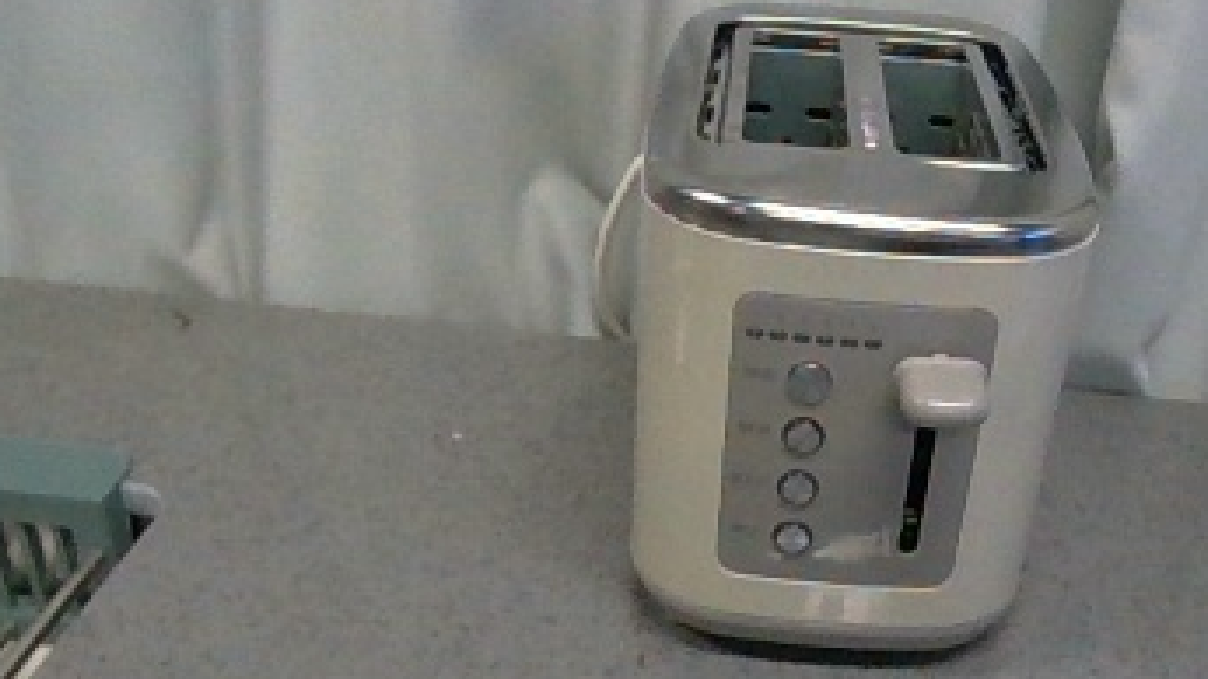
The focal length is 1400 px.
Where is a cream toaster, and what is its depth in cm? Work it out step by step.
Location: (870, 194)
Edge pixels: (633, 311), (1066, 347)
Apparent span = √((1066 - 633)² + (347 - 311)²) = 434 px
Actual span ≈ 14.3 cm
Depth = focal length · actual span / apparent span = 1400 · 14.3 / 434 = 46.1 cm
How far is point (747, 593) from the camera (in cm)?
50.4
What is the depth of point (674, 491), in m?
0.491
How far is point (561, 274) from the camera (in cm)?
73.7
